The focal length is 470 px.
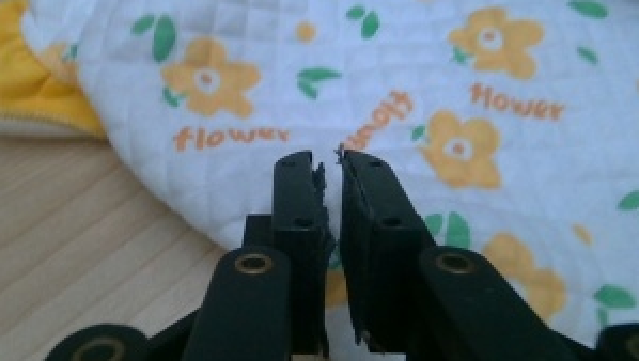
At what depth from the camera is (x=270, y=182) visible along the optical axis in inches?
3.95

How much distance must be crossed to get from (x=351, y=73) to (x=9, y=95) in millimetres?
106

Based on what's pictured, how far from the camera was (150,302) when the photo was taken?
0.403 feet

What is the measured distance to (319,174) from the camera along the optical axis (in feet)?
0.33

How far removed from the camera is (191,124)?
114 millimetres

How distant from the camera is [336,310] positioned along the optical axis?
3.91 inches

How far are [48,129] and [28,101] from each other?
0.42 inches

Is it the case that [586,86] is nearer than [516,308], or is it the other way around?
[516,308]

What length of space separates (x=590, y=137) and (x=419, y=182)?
2.70 inches

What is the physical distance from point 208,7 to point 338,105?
52mm

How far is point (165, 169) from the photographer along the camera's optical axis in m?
0.10

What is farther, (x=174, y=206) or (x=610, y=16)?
(x=610, y=16)

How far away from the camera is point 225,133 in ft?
0.37

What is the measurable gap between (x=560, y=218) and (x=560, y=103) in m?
0.05

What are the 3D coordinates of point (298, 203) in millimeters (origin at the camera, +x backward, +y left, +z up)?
(-83, 4, -4)

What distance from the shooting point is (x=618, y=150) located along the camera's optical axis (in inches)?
5.78

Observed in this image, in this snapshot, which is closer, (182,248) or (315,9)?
(182,248)

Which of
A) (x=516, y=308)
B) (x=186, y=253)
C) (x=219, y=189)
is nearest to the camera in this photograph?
(x=516, y=308)

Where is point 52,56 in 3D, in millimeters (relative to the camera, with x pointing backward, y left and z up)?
(-137, 84, 39)

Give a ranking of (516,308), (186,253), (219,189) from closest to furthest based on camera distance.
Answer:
(516,308) < (219,189) < (186,253)

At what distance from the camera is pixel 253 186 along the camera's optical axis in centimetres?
9.9

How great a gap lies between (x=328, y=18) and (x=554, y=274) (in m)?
0.10

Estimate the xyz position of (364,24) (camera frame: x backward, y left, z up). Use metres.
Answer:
(-0.161, -0.015, 0.054)
